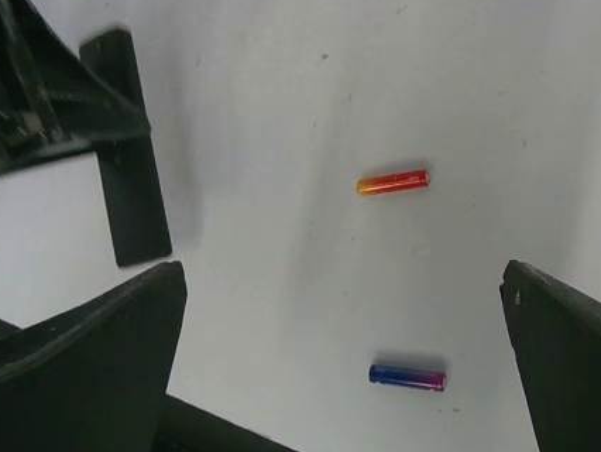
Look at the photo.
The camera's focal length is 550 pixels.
Prompt: How far in front of the tool tip does the blue-purple battery at pixel (383, 375) sit along the gripper's pointing direction, ignoring sideways offset?
Response: 4.5 cm

Prompt: Where does the red-orange battery at pixel (414, 178) sit, left or right, with respect to the gripper?
Response: Right

Prompt: State the lateral offset of the blue-purple battery at pixel (383, 375) with respect to the gripper tips.
Response: Right by 2.2 cm

Prompt: How much does the wrist need to advance for the fingertips to be even with the red-orange battery at pixel (414, 178)?
Response: 13.8 cm

